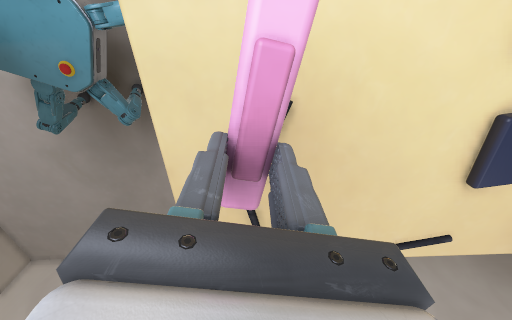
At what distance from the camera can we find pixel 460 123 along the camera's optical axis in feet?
0.968

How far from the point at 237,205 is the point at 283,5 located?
0.433 ft

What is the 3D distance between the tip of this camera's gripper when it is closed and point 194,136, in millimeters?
164

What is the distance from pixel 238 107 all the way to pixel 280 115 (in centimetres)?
2.6

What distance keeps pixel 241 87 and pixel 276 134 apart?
0.122ft

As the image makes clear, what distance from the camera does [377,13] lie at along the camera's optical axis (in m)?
0.225

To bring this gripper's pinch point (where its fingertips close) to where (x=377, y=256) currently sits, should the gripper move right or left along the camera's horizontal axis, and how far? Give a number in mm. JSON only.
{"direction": "right", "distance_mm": 43}

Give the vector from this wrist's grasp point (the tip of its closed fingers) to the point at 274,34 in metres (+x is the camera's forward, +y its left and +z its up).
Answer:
(-0.045, -0.014, 0.060)

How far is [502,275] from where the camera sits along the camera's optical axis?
1.479 meters

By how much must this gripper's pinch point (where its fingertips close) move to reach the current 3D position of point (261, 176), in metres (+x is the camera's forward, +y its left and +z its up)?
(-0.002, -0.008, -0.016)

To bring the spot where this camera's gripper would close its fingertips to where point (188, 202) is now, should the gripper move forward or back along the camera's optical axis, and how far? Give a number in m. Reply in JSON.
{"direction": "back", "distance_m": 0.071}

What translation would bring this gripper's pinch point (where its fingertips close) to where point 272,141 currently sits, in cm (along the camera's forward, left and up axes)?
(-1.2, -1.5, 0.8)

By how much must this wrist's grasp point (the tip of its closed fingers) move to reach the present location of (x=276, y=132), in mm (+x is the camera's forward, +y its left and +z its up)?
(-15, -18, 14)

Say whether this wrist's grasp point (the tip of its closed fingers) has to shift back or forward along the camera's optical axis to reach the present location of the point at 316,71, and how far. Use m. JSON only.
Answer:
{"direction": "forward", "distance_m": 0.100}

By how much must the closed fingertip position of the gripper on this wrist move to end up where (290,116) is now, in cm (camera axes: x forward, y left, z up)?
(12.9, -5.0, 5.4)

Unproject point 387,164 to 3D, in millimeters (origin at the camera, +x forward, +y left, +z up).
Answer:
(328, -202, -7)

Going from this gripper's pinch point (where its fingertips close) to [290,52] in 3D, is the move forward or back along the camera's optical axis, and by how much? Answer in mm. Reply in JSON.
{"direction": "back", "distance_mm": 45}

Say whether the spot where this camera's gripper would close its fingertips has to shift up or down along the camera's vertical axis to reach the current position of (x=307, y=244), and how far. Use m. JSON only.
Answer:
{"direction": "down", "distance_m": 0.030}

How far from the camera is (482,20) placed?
0.758 feet

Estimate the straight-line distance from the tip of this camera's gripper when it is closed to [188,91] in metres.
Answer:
0.156
